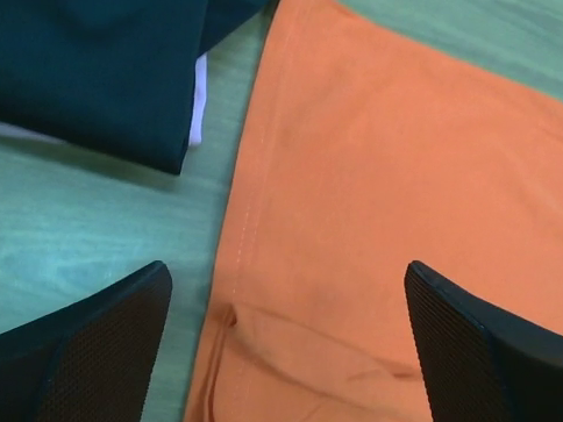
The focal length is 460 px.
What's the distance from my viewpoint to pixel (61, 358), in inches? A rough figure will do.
Depth: 3 in.

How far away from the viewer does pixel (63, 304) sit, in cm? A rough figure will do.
Maybe 20 cm.

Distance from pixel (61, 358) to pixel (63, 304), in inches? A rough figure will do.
I get 5 in.

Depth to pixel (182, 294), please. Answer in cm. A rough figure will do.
22 cm, roughly.

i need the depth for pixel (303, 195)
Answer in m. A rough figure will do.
It's about 0.25 m away.

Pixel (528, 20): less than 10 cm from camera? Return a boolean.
False

